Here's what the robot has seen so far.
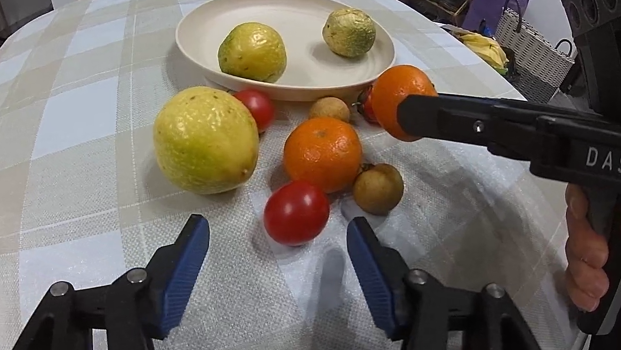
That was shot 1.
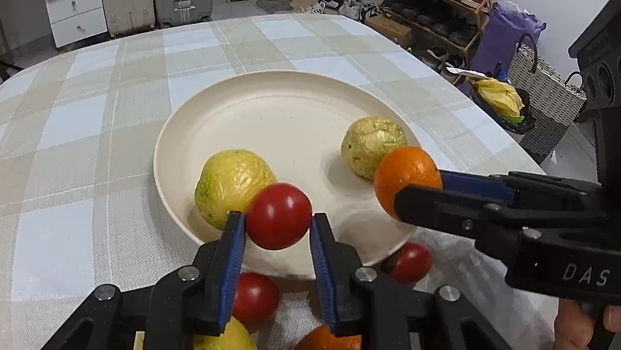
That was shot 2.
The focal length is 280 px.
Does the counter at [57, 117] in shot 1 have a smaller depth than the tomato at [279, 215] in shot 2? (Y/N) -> N.
